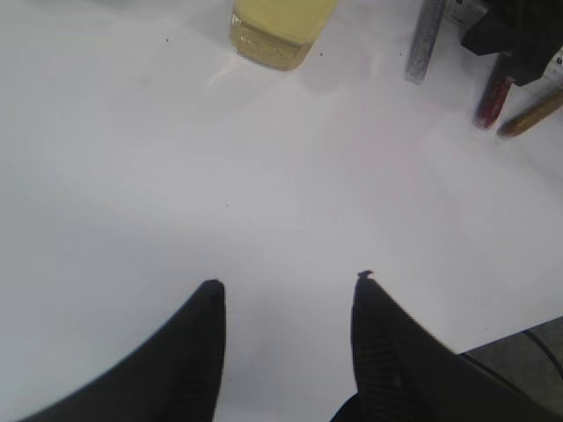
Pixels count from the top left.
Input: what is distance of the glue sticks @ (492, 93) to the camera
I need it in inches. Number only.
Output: 14.0
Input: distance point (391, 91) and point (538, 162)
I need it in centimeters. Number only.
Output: 14.2
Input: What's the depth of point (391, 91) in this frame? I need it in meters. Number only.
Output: 0.346
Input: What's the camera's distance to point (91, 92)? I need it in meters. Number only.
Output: 0.304
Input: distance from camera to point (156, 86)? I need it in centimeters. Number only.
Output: 31.2
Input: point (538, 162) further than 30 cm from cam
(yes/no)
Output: yes
